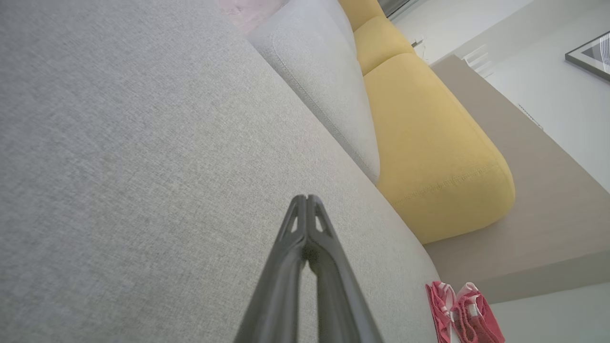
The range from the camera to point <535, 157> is 0.85 meters.
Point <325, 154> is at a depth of 0.38 meters.
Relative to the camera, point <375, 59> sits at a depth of 1.58 meters.
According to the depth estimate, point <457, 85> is 1.39 meters from the camera.
